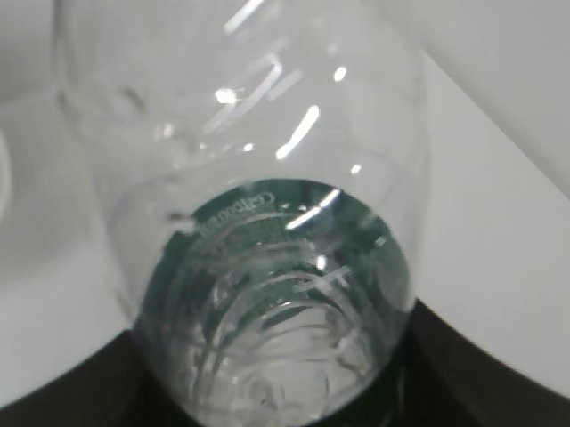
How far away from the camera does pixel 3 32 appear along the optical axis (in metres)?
0.27

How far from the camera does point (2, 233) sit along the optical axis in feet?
0.75
